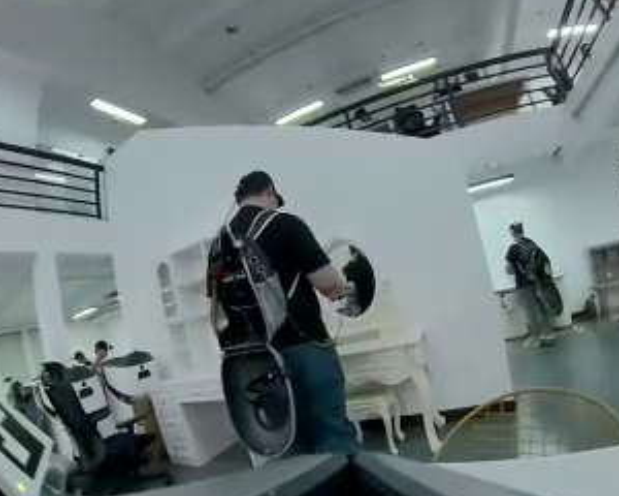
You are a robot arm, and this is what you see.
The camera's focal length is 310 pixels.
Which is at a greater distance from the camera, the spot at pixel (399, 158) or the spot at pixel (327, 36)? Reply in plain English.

That would be the spot at pixel (327, 36).

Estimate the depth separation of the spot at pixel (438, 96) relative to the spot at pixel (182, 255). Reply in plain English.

Estimated 3.4ft.

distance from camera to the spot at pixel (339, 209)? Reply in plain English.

Looks like 7.9ft.

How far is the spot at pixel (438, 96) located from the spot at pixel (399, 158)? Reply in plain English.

Somewhere around 8.0ft.

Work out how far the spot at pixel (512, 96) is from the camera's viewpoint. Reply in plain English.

That's 10.8ft.

